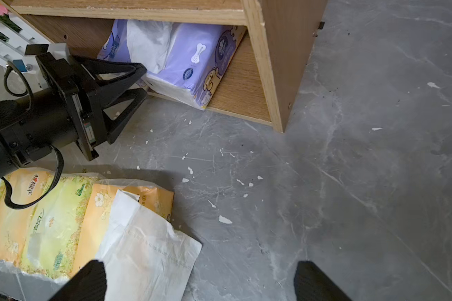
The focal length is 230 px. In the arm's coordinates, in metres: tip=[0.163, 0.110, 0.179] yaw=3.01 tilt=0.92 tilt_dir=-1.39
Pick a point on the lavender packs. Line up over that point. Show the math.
Lavender packs: pixel (195, 61)
Spot straight below the gripper: (260, 255)
Offset right in the picture: about -0.042 m
Offset up in the picture: about 0.188 m
Picture right, in the arm's axes = (cos(yaw), sin(yaw)) = (cos(3.01), sin(3.01)) = (-0.991, 0.131)
Picture up, in the arm's axes = (-sin(yaw), cos(yaw)) = (-0.131, -0.991)
Move = offset right * picture right + offset up * picture up = -0.042 * (-0.991, 0.131) + 0.188 * (-0.131, -0.991) = (0.017, -0.192) m
New position = tip + move = (0.163, 0.110) + (0.017, -0.192) = (0.180, -0.082) m
Length of the move = sqrt(0.017^2 + (-0.192)^2) = 0.193 m
Already lined up (within 0.02 m)? 0.193 >= 0.02, so no
